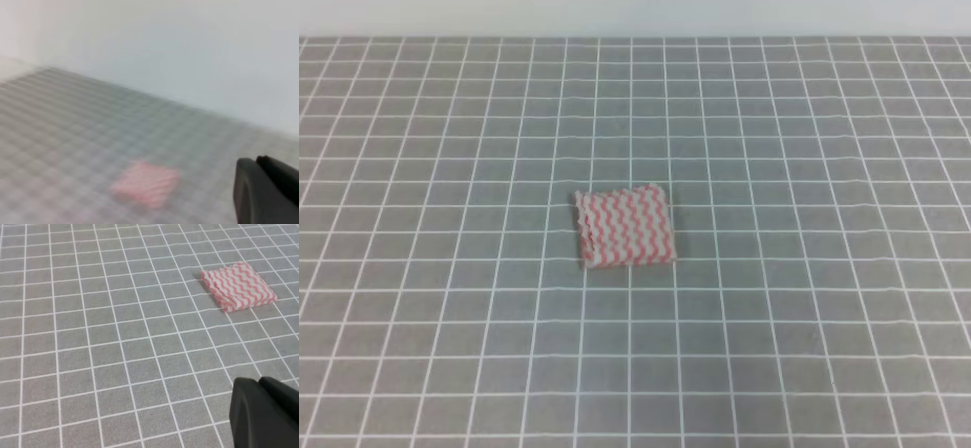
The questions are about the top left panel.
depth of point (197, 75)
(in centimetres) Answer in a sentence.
In camera coordinates, point (197, 75) has a depth of 82.1 cm.

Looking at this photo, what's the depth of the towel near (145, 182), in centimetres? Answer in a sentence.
The depth of the towel near (145, 182) is 58.6 cm.

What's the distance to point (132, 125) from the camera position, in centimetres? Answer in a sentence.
The range from the camera to point (132, 125) is 79.9 cm.

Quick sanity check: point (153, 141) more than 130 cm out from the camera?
nope

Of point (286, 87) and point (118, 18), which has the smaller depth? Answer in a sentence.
Measured from the camera, the closer of point (286, 87) and point (118, 18) is point (286, 87).

